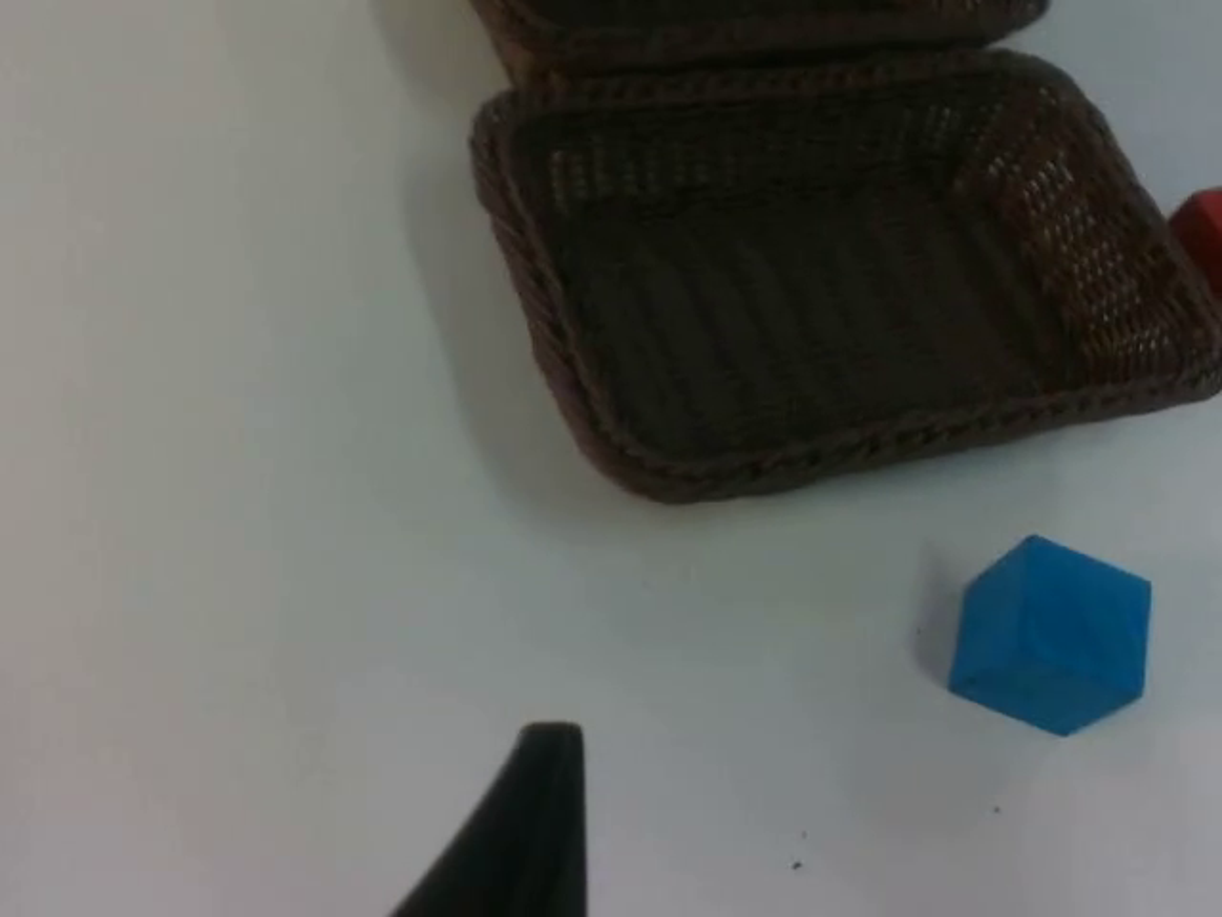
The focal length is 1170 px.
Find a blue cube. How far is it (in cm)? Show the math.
Location: (1049, 635)
Endpoints: (964, 602), (1145, 675)
Size in the image = sqrt((1145 - 964)^2 + (675 - 602)^2) = 195 px
Physical size ≈ 7.1 cm
Depth = focal length * physical size / size in the image = 1170 * 7.1 / 195 = 42.6 cm
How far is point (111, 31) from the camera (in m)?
0.518
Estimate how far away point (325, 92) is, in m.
0.529
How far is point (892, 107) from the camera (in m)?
0.534
